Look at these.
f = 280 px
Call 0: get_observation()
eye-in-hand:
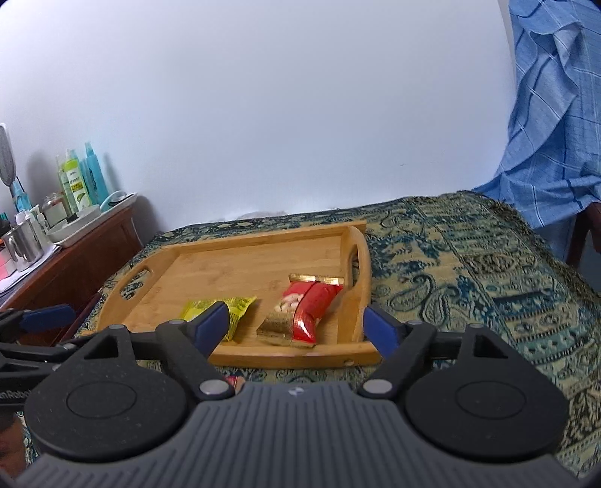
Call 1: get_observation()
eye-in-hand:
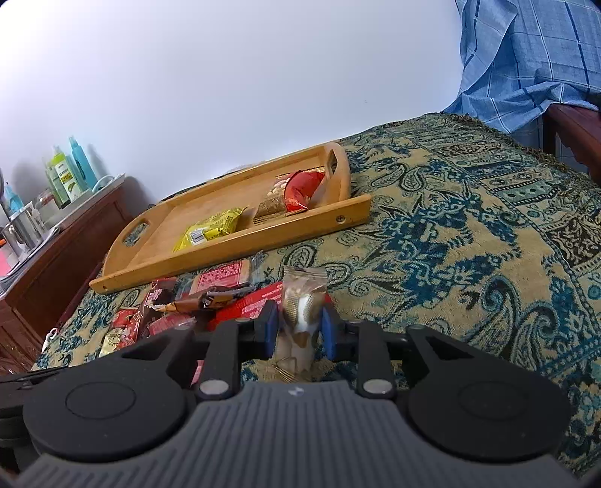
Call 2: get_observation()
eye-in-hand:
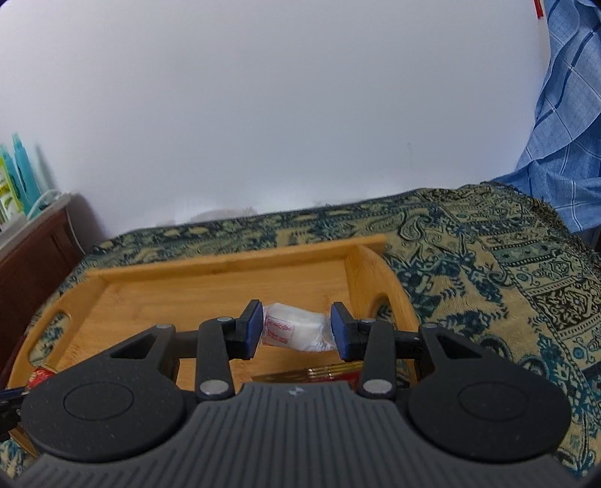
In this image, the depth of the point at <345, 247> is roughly 26.4 centimeters.
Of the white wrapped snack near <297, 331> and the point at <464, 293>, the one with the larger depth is the point at <464, 293>.
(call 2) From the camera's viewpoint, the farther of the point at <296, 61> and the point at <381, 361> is the point at <296, 61>.
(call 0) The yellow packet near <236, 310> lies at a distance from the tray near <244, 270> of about 11.0 centimeters.
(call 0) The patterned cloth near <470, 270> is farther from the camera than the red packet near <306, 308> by 5.2 centimeters.
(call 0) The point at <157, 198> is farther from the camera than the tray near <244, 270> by 31.7 centimeters.
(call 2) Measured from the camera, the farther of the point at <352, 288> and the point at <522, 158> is the point at <522, 158>.
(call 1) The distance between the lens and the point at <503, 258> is 16.6 centimeters.
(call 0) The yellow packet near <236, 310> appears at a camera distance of 29.7 centimeters.
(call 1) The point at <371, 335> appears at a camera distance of 8.5 centimeters.
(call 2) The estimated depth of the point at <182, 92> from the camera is 39.1 centimeters.
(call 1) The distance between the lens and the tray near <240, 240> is 26.8 centimeters.
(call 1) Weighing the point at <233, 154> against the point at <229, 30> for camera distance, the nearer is the point at <229, 30>.
